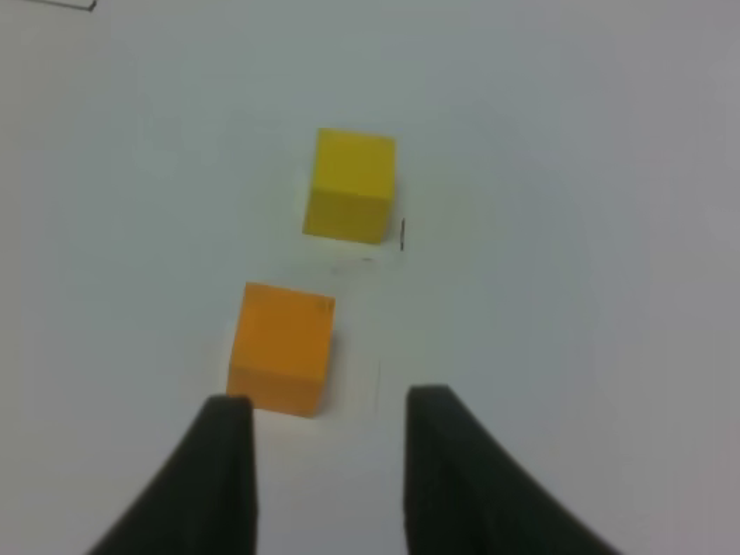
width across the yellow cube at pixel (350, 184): 1.6 inches
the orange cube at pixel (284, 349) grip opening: 1.6 inches
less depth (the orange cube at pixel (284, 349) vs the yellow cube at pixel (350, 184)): the orange cube
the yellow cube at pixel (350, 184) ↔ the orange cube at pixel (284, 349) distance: 3.8 inches
